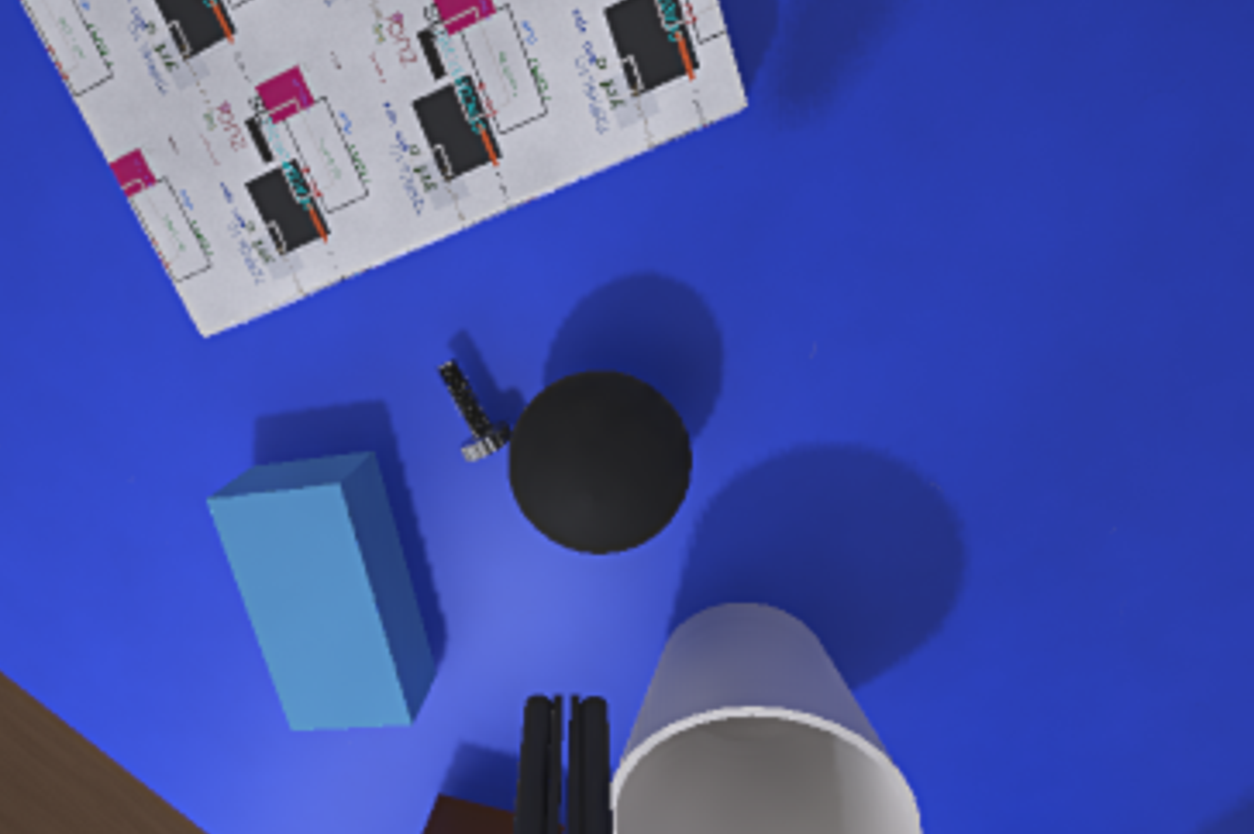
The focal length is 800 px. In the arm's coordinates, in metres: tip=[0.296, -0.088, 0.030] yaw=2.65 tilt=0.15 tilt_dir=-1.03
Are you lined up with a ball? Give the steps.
Ball: pixel (601, 463)
Spot straight below the gripper: (617, 502)
Offset right in the image ≈ -0.004 m
Offset up in the image ≈ 0.010 m
Image right, in the arm's axes = (cos(yaw), sin(yaw)) = (cos(2.65), sin(2.65)) = (-0.882, 0.472)
Image up, in the arm's axes = (-sin(yaw), cos(yaw)) = (-0.472, -0.882)
Move = offset right · image right + offset up · image up = -0.004 · (-0.882, 0.472) + 0.010 · (-0.472, -0.882) = (-0.001, -0.011) m
Target = tip + move = (0.296, -0.088) + (-0.001, -0.011) = (0.295, -0.099) m
Length of the move = √((-0.001)² + (-0.011)²) = 0.011 m
Lined up (within 0.02 m)? 0.011 < 0.02, so yes
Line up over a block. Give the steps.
Block: pixel (329, 591)
Spot straight below the gripper: (617, 502)
Offset right in the image ≈ -0.100 m
Offset up in the image ≈ -0.053 m
Image right, in the arm's axes = (cos(yaw), sin(yaw)) = (cos(2.65), sin(2.65)) = (-0.882, 0.472)
Image up, in the arm's axes = (-sin(yaw), cos(yaw)) = (-0.472, -0.882)
Move = offset right · image right + offset up · image up = -0.100 · (-0.882, 0.472) + (-0.053) · (-0.472, -0.882) = (0.113, 0.000) m
Target = tip + move = (0.296, -0.088) + (0.113, 0.000) = (0.409, -0.088) m
Length of the move = √(0.113² + 0.000²) = 0.113 m
Lined up before the move (within 0.02 m)? 0.113 ≥ 0.02, so no
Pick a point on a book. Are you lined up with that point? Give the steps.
Book: pixel (363, 32)
Spot straight below the gripper: (617, 502)
Offset right in the image ≈ -0.073 m
Offset up in the image ≈ 0.116 m
Image right, in the arm's axes = (cos(yaw), sin(yaw)) = (cos(2.65), sin(2.65)) = (-0.882, 0.472)
Image up, in the arm's axes = (-sin(yaw), cos(yaw)) = (-0.472, -0.882)
Move = offset right · image right + offset up · image up = -0.073 · (-0.882, 0.472) + 0.116 · (-0.472, -0.882) = (0.010, -0.137) m
Target = tip + move = (0.296, -0.088) + (0.010, -0.137) = (0.306, -0.225) m
Length of the move = √(0.010² + (-0.137)²) = 0.137 m
Lined up (within 0.02 m)? 0.137 ≥ 0.02, so no
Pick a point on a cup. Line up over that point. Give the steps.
Cup: pixel (759, 787)
Spot straight below the gripper: (617, 502)
Offset right in the image ≈ 0.055 m
Offset up in the image ≈ -0.122 m
Image right, in the arm's axes = (cos(yaw), sin(yaw)) = (cos(2.65), sin(2.65)) = (-0.882, 0.472)
Image up, in the arm's axes = (-sin(yaw), cos(yaw)) = (-0.472, -0.882)
Move = offset right · image right + offset up · image up = 0.055 · (-0.882, 0.472) + (-0.122) · (-0.472, -0.882) = (0.009, 0.134) m
Target = tip + move = (0.296, -0.088) + (0.009, 0.134) = (0.305, 0.046) m
Length of the move = √(0.009² + 0.134²) = 0.134 m
Lined up before the move (within 0.02 m)? 0.134 ≥ 0.02, so no
